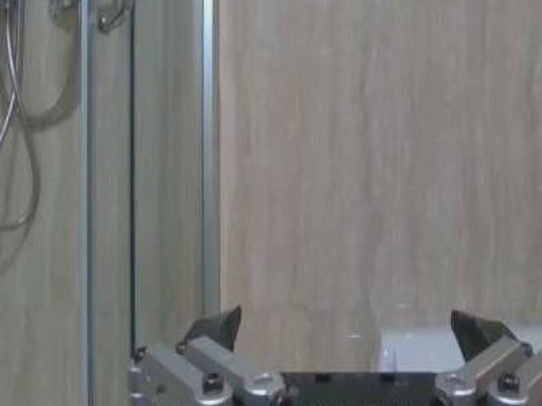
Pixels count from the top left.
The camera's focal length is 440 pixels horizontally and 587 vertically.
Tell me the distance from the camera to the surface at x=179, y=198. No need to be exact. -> I'd estimate 93 cm.
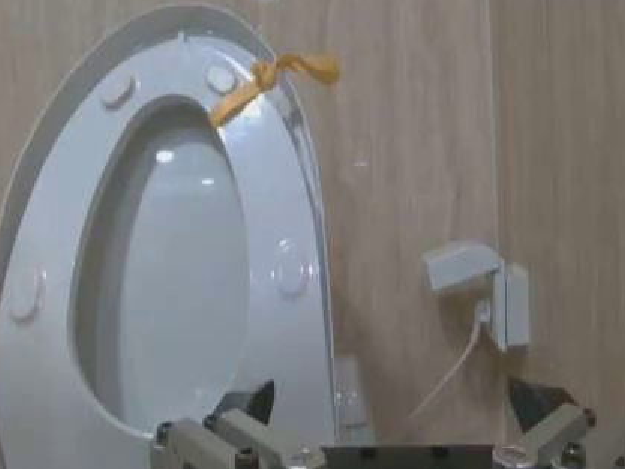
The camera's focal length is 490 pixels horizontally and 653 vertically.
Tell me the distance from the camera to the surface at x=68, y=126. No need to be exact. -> I'd estimate 63 cm.
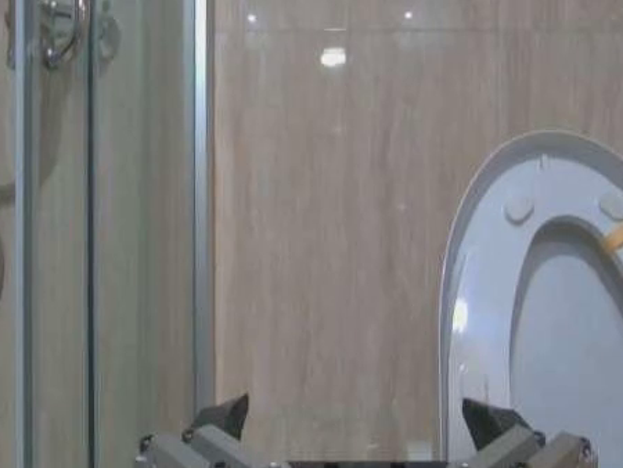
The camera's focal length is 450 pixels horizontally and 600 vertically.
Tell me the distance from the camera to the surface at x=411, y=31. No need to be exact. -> I'd estimate 92 cm.
